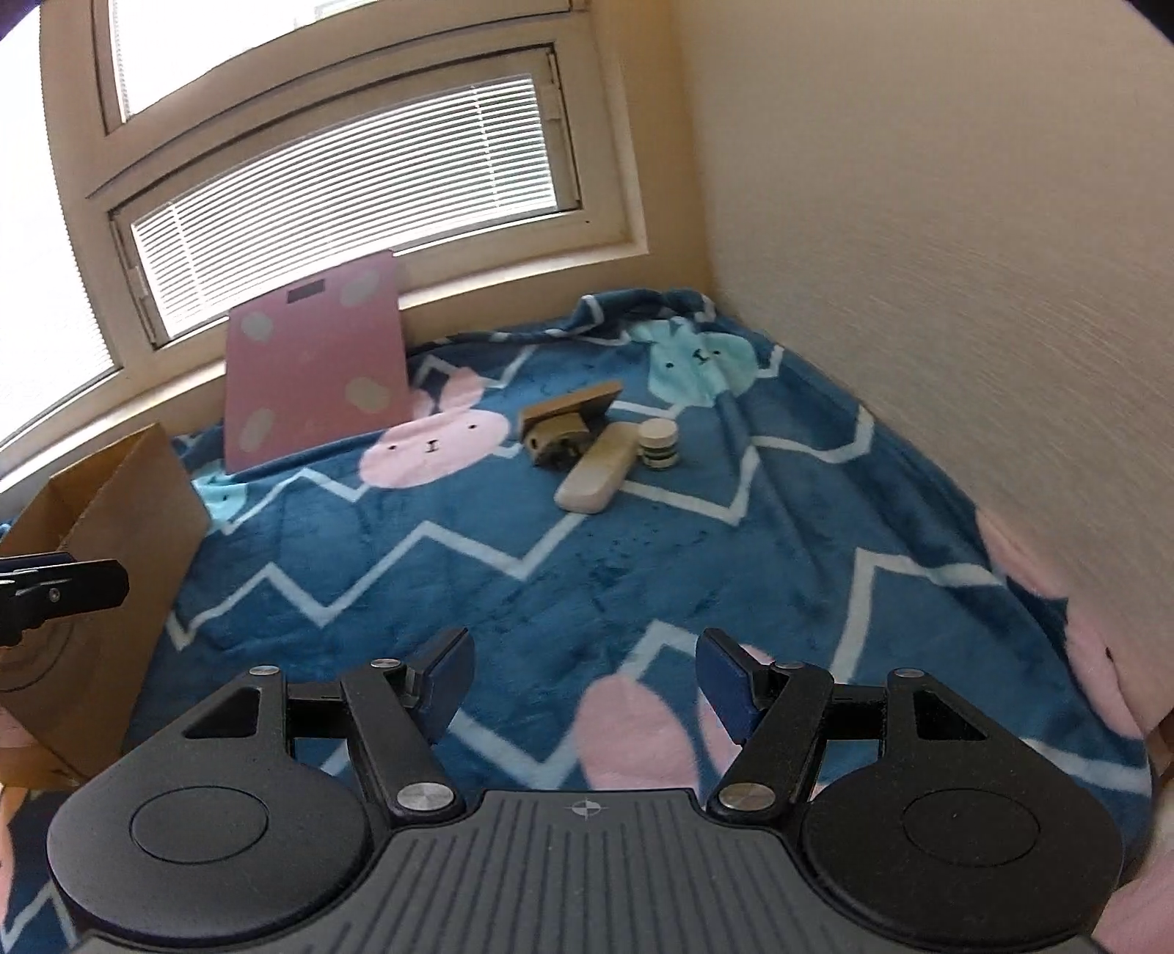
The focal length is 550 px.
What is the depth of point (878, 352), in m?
0.375
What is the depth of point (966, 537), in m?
0.300
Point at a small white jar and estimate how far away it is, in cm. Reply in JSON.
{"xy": [657, 445], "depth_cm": 42.3}
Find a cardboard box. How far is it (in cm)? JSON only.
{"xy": [144, 520], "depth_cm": 37.7}
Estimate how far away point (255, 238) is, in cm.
61.5
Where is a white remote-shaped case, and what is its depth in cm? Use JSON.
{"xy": [595, 478], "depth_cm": 42.0}
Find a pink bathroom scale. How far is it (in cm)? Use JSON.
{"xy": [314, 366], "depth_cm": 59.7}
